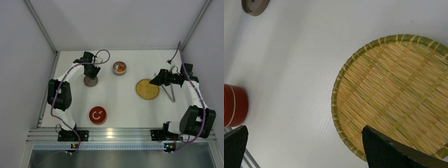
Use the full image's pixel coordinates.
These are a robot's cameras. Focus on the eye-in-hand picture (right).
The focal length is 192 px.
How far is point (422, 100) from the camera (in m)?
0.235
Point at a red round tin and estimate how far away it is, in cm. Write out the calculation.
Pixel: (226, 106)
Edges: (227, 85), (227, 127)
Apparent span = 127 - 85 = 42 px
Real span ~ 10.8 cm
Depth = focal length * real span / apparent span = 192 * 10.8 / 42 = 49.4 cm
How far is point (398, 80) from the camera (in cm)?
25.6
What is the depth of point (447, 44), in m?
0.229
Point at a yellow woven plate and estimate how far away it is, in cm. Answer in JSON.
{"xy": [400, 94], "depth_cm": 25.4}
